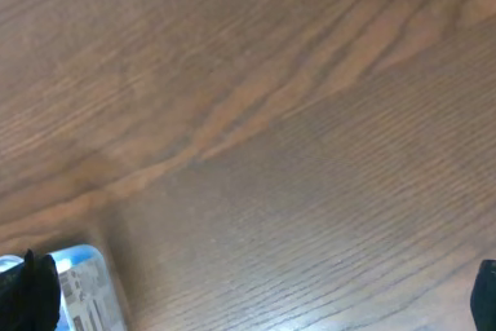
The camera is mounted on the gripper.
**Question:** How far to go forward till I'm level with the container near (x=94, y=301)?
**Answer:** Estimated 16.9cm.

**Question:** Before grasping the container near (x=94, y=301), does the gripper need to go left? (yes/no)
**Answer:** yes

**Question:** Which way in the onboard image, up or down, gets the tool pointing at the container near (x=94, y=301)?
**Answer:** The answer is down.

